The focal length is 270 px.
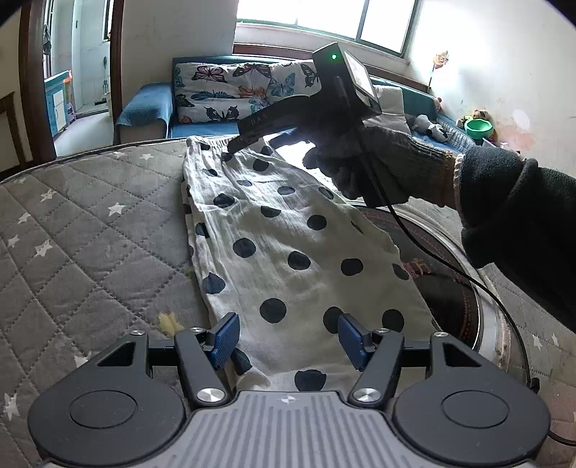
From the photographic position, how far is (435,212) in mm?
352

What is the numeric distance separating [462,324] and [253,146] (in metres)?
0.338

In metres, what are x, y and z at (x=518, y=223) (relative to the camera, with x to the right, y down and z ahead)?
(0.196, -0.027, 0.164)

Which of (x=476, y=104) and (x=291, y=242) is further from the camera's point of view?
(x=476, y=104)

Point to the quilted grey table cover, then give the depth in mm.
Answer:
[90, 234], 215 mm

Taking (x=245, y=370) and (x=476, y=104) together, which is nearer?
(x=245, y=370)

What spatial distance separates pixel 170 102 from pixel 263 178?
1.155 metres

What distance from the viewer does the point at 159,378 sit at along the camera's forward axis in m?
0.141

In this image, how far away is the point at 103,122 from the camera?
202.7cm

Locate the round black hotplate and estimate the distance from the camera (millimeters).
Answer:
(450,288), 250 millimeters

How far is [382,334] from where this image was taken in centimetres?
9.7

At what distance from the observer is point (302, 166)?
0.368 meters

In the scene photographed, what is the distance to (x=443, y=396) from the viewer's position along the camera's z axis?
5.5 centimetres

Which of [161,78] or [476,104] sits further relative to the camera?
[476,104]

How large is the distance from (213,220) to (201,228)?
0.53 inches

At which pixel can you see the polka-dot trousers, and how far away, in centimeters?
[288, 248], 23.4 centimeters

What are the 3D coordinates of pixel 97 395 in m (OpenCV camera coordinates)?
(-0.051, 0.038, 0.050)

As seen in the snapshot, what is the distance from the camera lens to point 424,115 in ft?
6.050

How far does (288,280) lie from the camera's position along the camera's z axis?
211 millimetres

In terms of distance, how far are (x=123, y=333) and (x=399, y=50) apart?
10.908 feet
